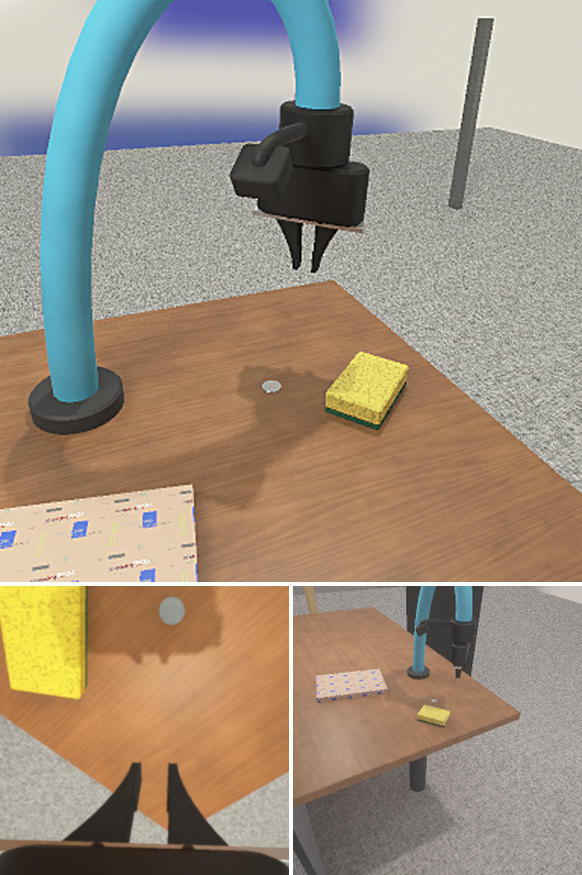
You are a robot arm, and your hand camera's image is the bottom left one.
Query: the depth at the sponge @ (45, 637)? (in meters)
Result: 0.210 m
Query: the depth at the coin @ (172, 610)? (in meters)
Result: 0.212 m
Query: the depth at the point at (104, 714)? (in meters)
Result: 0.271 m
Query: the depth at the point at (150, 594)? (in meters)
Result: 0.209 m
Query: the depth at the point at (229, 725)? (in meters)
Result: 0.267 m
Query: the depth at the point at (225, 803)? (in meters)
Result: 0.328 m
